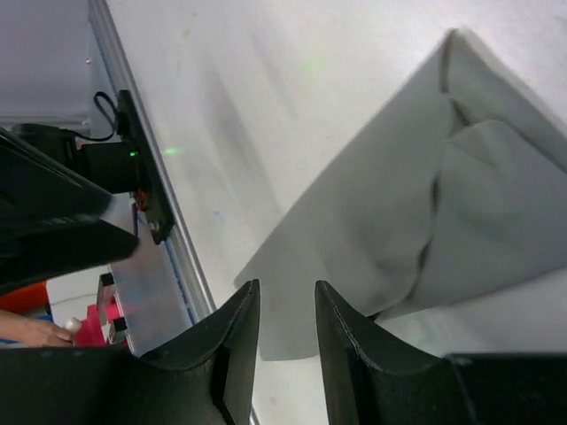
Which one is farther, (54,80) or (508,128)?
(54,80)

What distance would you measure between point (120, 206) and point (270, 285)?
0.456 m

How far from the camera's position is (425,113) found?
0.136 m

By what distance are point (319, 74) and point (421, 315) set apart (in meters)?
0.127

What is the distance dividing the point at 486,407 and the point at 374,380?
3.0 centimetres

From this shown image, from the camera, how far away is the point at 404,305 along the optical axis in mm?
161

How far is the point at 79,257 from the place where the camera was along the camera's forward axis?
19.6 centimetres

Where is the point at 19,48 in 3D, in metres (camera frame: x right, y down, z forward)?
(-0.429, -0.269, 0.546)

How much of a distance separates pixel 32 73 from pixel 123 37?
0.903 feet

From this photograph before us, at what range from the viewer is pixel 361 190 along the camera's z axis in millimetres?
169

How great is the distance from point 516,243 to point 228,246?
226mm

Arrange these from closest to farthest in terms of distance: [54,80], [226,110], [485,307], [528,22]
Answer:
[528,22], [485,307], [226,110], [54,80]

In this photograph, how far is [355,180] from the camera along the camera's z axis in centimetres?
17.1

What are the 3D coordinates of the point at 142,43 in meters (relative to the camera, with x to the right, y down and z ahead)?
(-0.165, -0.194, 0.384)

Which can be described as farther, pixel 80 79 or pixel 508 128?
pixel 80 79

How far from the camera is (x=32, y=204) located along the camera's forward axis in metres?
0.146

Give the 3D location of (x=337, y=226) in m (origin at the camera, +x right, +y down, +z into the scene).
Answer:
(0.025, 0.004, 0.187)

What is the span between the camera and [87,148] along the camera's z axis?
0.392 metres

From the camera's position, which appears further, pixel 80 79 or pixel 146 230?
pixel 80 79

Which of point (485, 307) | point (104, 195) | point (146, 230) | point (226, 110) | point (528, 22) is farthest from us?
point (146, 230)

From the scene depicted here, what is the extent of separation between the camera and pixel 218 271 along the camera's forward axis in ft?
1.076

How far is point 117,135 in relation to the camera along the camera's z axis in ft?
1.640

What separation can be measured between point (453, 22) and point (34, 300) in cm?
236.6
